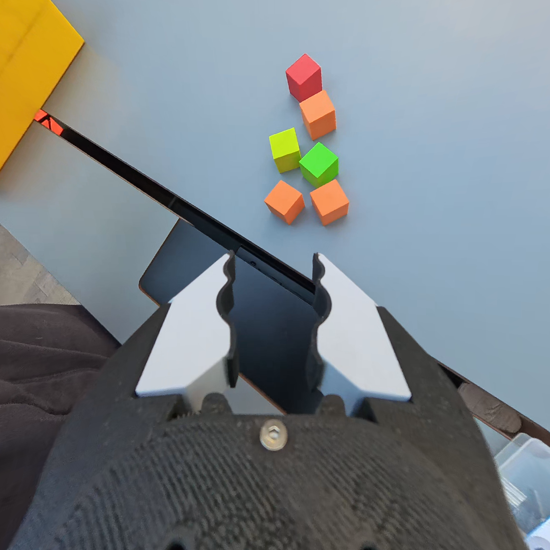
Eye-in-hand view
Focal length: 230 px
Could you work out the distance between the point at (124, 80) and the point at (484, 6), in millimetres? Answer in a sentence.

From the point at (124, 80) to the point at (484, 6) it is 417 millimetres.

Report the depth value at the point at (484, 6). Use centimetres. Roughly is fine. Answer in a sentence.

The point at (484, 6) lies at roughly 21 centimetres from the camera.

